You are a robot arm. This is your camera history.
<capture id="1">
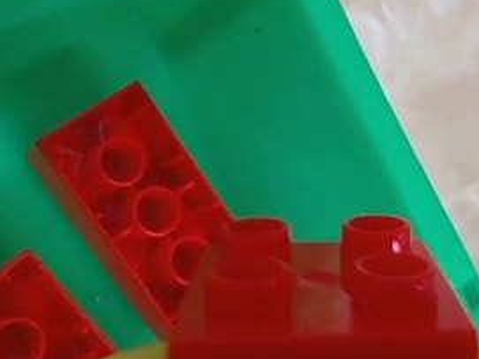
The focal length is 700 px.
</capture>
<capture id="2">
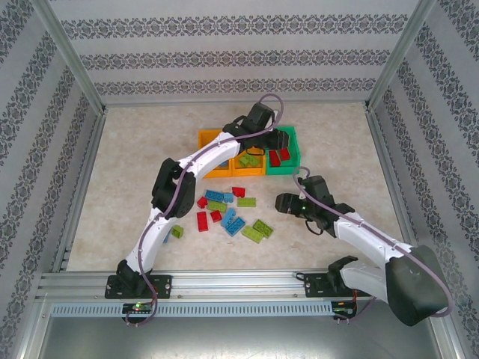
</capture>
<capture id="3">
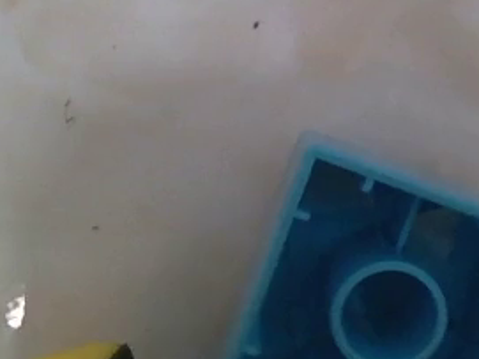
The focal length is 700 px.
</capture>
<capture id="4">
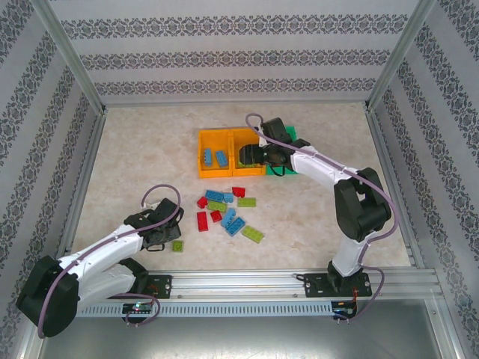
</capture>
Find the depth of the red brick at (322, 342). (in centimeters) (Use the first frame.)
7.1

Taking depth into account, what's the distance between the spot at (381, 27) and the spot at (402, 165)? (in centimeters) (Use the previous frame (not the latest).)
2.0

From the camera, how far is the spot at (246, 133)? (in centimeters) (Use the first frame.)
19.1

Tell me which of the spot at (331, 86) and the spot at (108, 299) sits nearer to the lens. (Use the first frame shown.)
spot at (331, 86)

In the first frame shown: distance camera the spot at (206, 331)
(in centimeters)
7.4

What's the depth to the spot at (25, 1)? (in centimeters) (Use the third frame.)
9.6

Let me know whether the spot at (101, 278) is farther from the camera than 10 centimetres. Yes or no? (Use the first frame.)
yes

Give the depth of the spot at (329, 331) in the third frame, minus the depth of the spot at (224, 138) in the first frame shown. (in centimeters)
-11.2

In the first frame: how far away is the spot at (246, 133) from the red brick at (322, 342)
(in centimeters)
12.4

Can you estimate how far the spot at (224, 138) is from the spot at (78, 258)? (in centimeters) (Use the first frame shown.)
5.2

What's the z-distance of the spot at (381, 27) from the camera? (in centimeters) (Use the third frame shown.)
9.4

